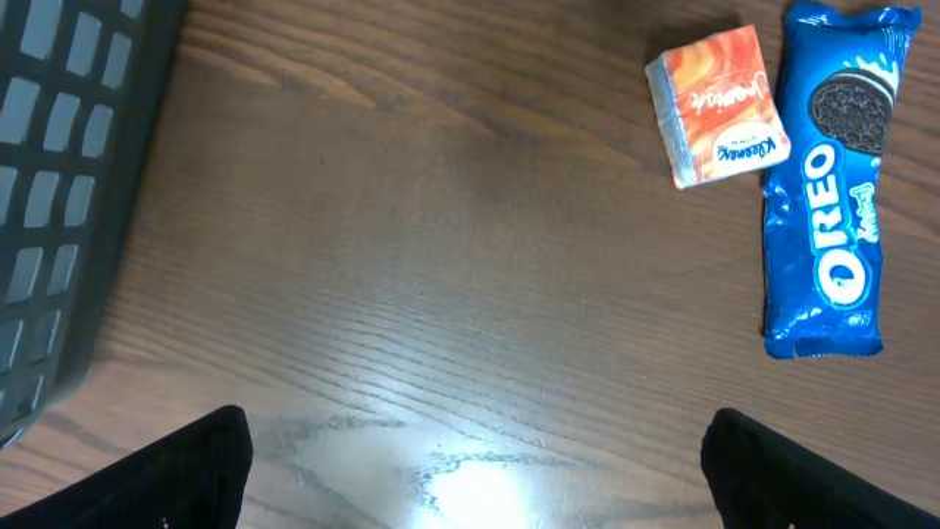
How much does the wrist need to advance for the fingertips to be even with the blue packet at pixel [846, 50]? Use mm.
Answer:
about 198 millimeters
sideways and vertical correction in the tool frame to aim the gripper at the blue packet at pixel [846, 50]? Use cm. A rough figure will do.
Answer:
right 19 centimeters and up 6 centimeters
